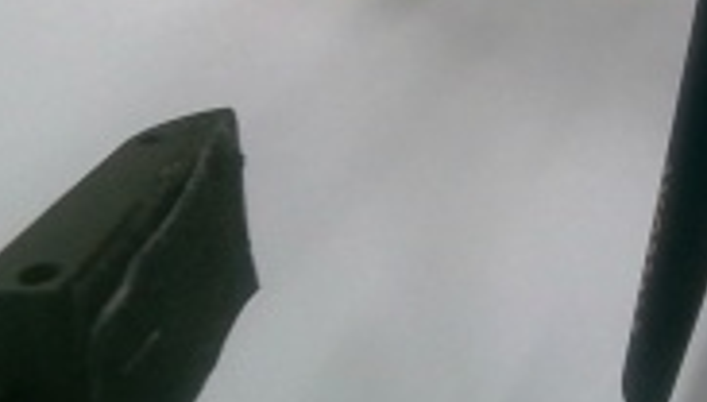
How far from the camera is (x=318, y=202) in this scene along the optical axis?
24.7 cm

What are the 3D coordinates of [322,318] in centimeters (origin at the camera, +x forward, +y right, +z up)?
(22.1, -0.7, -2.9)

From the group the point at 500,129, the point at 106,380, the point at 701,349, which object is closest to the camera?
the point at 106,380

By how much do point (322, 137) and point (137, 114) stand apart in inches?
2.26

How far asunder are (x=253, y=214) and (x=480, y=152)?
0.072 metres

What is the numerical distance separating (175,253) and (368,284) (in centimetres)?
14.7

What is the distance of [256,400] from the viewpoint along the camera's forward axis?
0.206 metres

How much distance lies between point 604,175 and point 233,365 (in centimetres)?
12.3

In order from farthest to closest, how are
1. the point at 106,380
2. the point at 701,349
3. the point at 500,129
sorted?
the point at 500,129, the point at 701,349, the point at 106,380

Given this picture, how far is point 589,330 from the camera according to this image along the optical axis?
0.218m

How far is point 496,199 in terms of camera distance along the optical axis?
0.814ft

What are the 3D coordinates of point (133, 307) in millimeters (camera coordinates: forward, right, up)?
(76, -18, -9)

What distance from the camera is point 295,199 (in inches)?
9.74

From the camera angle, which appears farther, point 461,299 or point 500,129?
point 500,129

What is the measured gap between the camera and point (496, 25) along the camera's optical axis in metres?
0.307

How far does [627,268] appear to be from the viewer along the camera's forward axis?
0.759 feet

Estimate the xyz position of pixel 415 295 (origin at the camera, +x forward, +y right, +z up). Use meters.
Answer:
(0.225, 0.017, -0.024)

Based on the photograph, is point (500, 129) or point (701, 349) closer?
point (701, 349)

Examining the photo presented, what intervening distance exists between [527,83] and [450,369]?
0.116 m

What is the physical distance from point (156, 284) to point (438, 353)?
143 millimetres

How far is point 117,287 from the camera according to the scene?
73 mm

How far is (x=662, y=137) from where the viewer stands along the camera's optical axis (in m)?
0.267

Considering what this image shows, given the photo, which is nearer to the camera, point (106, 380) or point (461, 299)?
point (106, 380)
